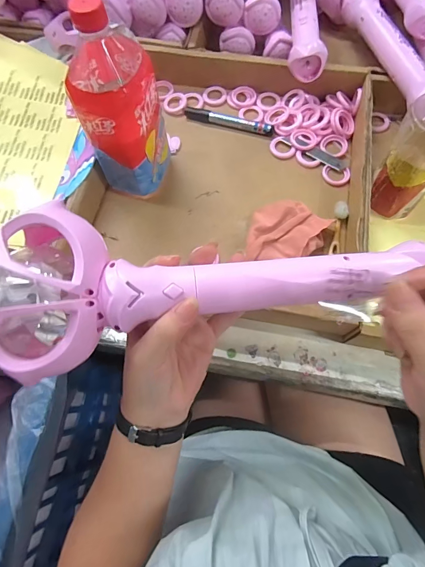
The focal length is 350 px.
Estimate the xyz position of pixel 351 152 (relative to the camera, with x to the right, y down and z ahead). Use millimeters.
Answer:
(199, -187, 496)

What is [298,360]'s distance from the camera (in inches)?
15.87

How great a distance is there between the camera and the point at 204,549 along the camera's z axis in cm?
24.3

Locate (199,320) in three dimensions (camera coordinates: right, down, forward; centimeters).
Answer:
(-1.0, 3.0, 29.0)

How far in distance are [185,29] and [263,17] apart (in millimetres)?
119

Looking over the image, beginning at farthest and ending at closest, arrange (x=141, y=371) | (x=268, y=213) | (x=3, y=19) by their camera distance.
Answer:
(x=3, y=19) > (x=268, y=213) > (x=141, y=371)

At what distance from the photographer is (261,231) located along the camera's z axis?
1.419ft

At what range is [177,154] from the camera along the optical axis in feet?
1.66

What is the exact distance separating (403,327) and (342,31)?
58.0cm

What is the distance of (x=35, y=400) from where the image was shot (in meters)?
0.38

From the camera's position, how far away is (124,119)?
0.36 m

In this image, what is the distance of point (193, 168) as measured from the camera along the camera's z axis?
49.8 cm

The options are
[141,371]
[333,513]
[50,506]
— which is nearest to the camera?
[141,371]

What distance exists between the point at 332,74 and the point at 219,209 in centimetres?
26.4

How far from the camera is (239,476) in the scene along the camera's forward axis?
33.8 cm

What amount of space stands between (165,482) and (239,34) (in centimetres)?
60.2

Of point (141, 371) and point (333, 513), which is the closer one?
point (141, 371)

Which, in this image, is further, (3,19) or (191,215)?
(3,19)

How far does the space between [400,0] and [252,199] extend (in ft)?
1.12

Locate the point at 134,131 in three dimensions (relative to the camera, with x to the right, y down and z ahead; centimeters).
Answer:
(-8.4, -16.3, 37.6)

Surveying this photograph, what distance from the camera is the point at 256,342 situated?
41.1 cm

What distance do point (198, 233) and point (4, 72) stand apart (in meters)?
0.36

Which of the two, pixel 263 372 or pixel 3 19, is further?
pixel 3 19
